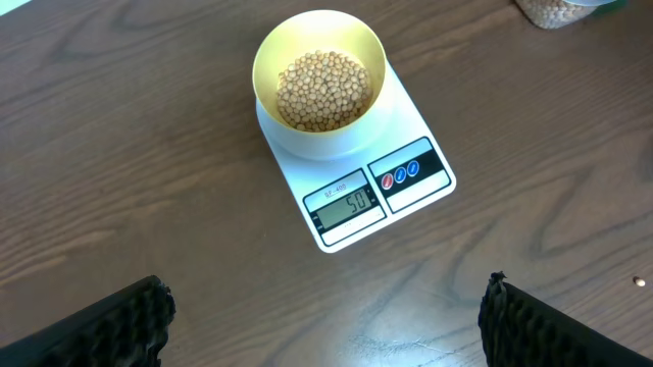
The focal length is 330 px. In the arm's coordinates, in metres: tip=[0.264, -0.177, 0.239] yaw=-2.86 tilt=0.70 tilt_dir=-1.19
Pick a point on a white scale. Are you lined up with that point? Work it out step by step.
White scale: pixel (357, 192)
Going straight down, the gripper lands at: (346, 274)
Gap right in the image ≈ 0.012 m
Gap up in the image ≈ 0.080 m
Image right, in the arm's axes = (cos(yaw), sin(yaw)) = (cos(-2.86), sin(-2.86)) = (-0.961, -0.278)
Image up, in the arm's axes = (-sin(yaw), cos(yaw)) = (0.278, -0.961)
Move = gap right × image right + gap up × image up = 0.012 × (-0.961, -0.278) + 0.080 × (0.278, -0.961) = (0.011, -0.080) m
New position = tip + move = (0.264, -0.177) + (0.011, -0.080) = (0.275, -0.257) m
Length of the move = √(0.011² + (-0.080)²) = 0.081 m
Lined up (within 0.02 m)? 0.081 ≥ 0.02, so no
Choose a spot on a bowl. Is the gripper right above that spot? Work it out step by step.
Bowl: pixel (330, 31)
Going straight down, the gripper lands at: (346, 274)
Gap right in the image ≈ -0.014 m
Gap up in the image ≈ 0.226 m
Image right, in the arm's axes = (cos(yaw), sin(yaw)) = (cos(-2.86), sin(-2.86)) = (-0.961, -0.278)
Image up, in the arm's axes = (-sin(yaw), cos(yaw)) = (0.278, -0.961)
Move = gap right × image right + gap up × image up = -0.014 × (-0.961, -0.278) + 0.226 × (0.278, -0.961) = (0.076, -0.213) m
New position = tip + move = (0.264, -0.177) + (0.076, -0.213) = (0.340, -0.390) m
Length of the move = √(0.076² + (-0.213)²) = 0.226 m
Lined up (within 0.02 m)? 0.226 ≥ 0.02, so no
